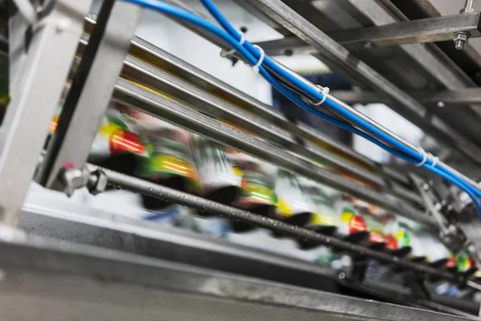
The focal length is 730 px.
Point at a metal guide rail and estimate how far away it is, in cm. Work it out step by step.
Pixel: (245, 119)
Endpoints: (84, 34), (421, 201)
Size in the image = √((421 - 84)² + (201 - 34)²) = 376 px
Actual size ≈ 70.5 cm
Depth = focal length × actual size / size in the image = 730 × 70.5 / 376 = 136.9 cm
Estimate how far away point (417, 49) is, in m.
1.490
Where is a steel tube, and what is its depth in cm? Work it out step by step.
Pixel: (256, 219)
Endpoints: (89, 164), (454, 277)
Size in the image = √((454 - 89)² + (277 - 164)²) = 382 px
Actual size ≈ 67.6 cm
Depth = focal length × actual size / size in the image = 730 × 67.6 / 382 = 129.2 cm
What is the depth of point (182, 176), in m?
1.299
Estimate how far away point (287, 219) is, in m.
1.466
